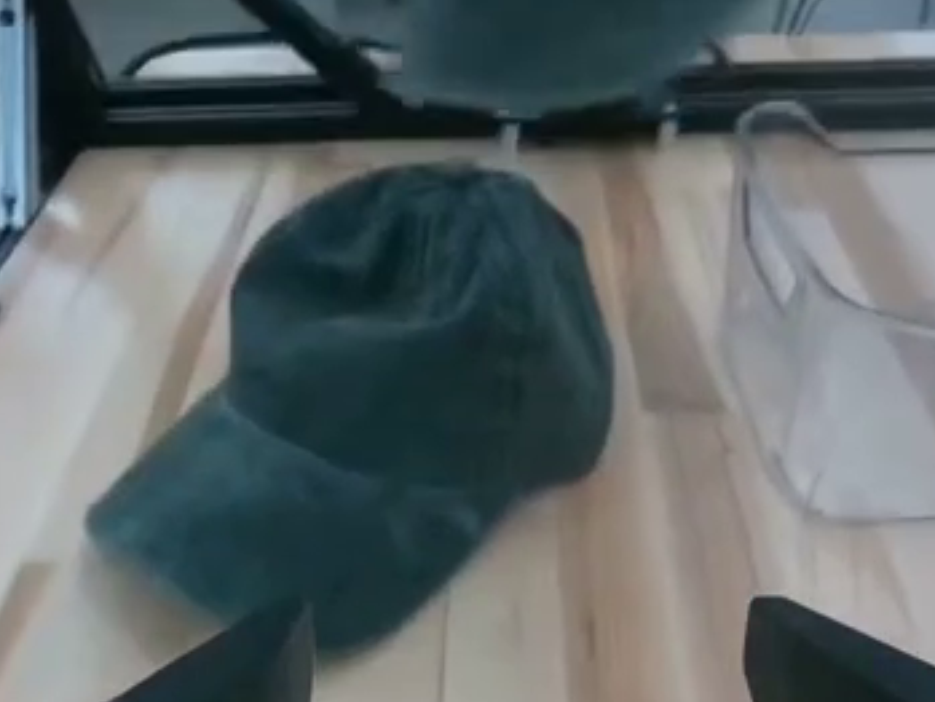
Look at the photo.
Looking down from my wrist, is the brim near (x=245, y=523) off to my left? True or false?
true
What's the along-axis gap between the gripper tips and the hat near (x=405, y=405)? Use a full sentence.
Projected onto the approach axis, the distance from the fingertips to the hat near (x=405, y=405) comes to 0.225 metres.
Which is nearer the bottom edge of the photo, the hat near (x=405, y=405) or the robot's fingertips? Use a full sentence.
The robot's fingertips are closer to the bottom edge than the hat near (x=405, y=405).
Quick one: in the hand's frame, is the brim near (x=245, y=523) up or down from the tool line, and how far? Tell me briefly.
You'd move 0.072 metres down.
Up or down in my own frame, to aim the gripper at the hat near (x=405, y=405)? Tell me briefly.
Move down.
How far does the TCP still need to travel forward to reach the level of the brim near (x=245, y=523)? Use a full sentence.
For the fingertips to be even with the brim near (x=245, y=523), the arm must advance 0.195 metres.
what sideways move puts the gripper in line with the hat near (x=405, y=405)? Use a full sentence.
With respect to the gripper tips, the lateral displacement of the hat near (x=405, y=405) is 0.027 metres to the left.
